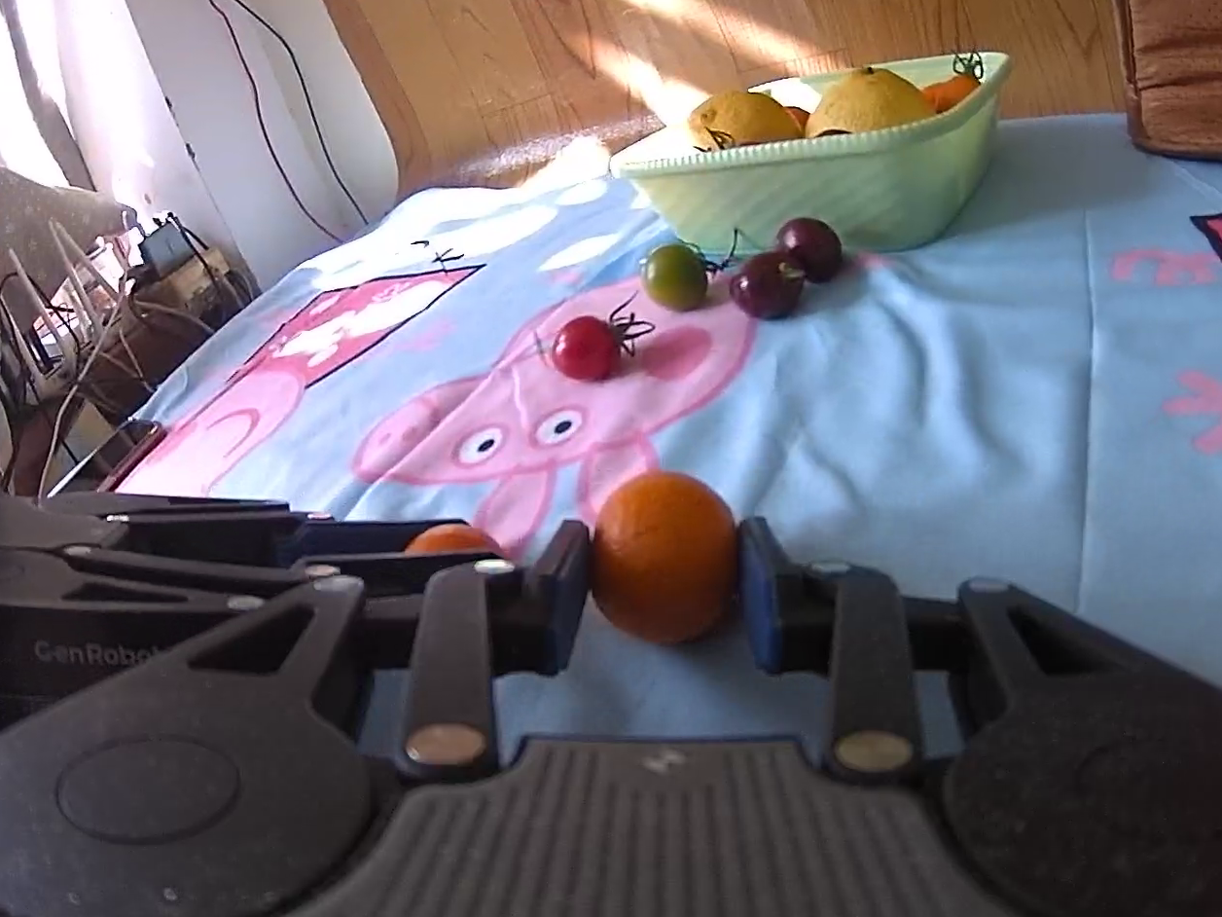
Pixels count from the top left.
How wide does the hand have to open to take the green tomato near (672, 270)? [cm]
I'd estimate 2.7 cm.
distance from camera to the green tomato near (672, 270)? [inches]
It's 11.5 in away.
